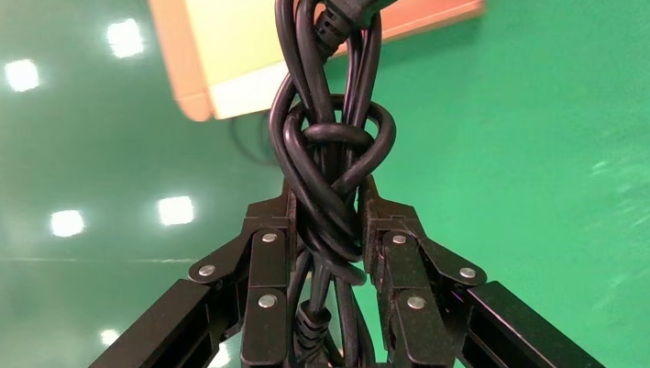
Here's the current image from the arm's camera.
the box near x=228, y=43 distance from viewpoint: 38.8 cm
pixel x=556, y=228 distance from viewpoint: 40.6 cm
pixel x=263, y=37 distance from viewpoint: 37.4 cm
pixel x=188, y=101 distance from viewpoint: 40.6 cm
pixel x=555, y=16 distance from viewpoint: 35.4 cm
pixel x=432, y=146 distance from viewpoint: 42.1 cm
